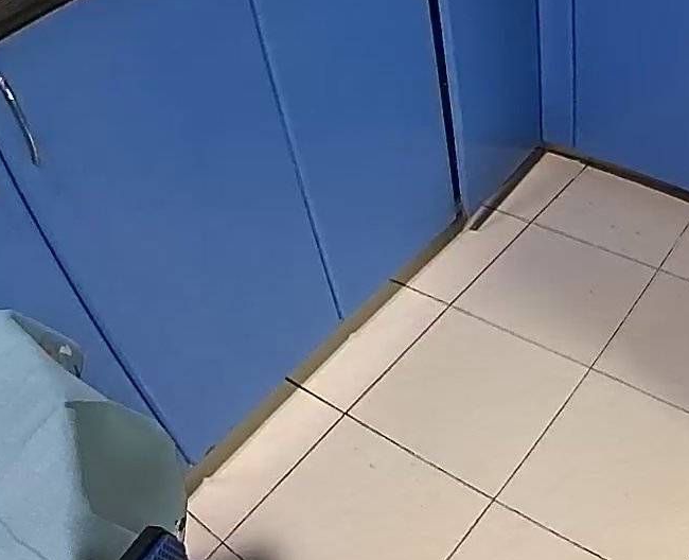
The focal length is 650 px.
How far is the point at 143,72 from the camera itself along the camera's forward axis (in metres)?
0.728

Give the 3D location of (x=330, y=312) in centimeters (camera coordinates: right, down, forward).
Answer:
(-2.5, 5.6, 114.7)

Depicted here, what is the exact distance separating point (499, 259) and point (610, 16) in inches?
22.11

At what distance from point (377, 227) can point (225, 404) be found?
409mm

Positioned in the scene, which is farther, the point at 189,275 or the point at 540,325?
the point at 540,325

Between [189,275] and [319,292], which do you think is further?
[319,292]

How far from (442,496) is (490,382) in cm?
22.9

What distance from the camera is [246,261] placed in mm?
958

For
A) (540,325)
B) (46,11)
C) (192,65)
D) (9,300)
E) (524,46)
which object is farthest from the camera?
(524,46)

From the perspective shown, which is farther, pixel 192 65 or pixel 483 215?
pixel 483 215

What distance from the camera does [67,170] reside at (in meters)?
0.697

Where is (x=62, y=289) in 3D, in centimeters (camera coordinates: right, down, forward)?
(-34.5, 0.5, 74.1)

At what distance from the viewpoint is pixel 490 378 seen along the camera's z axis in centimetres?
106.9

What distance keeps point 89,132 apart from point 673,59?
106.6 centimetres

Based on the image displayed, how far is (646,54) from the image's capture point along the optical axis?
1172 mm

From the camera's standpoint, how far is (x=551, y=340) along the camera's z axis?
1099 mm

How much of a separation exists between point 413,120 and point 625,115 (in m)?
0.521

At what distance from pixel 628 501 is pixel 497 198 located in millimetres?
785

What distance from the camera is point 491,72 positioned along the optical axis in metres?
1.234

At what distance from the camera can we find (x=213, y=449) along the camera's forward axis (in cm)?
104.0

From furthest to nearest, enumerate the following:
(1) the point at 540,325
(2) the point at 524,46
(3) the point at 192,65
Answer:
(2) the point at 524,46 > (1) the point at 540,325 > (3) the point at 192,65

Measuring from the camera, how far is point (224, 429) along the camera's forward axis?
1035 millimetres

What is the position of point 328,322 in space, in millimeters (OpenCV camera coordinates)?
(-29, 75, 1150)
